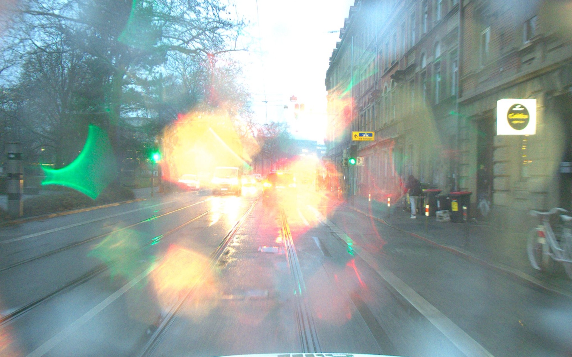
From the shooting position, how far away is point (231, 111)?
156ft

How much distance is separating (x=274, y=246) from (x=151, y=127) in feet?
131

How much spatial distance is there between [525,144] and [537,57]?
8.32 ft

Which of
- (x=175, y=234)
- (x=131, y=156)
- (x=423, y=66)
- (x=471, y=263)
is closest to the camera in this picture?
(x=471, y=263)

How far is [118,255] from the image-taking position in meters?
8.89

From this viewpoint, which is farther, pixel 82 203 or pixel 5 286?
pixel 82 203

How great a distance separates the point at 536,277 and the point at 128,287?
6334mm

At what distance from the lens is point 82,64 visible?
1085 inches

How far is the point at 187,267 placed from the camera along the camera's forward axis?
793cm

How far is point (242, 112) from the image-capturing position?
55738 mm

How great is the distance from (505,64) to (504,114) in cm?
290

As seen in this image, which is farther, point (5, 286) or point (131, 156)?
point (131, 156)

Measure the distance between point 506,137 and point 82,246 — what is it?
12.1 m

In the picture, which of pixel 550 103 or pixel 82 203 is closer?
pixel 550 103

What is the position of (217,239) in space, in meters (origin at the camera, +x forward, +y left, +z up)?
(11.55, 1.74, -1.45)

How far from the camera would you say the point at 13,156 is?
15009 mm

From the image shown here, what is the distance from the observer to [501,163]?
591 inches

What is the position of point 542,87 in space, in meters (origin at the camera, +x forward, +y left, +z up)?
(12.67, -6.63, 2.21)

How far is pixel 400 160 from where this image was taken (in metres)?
27.8

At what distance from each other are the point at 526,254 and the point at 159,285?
5936 millimetres

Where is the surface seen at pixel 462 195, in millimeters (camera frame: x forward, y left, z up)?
(16874, -6021, -677)

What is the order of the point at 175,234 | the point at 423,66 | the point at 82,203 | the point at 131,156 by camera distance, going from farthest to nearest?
1. the point at 131,156
2. the point at 423,66
3. the point at 82,203
4. the point at 175,234

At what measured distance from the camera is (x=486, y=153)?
669 inches
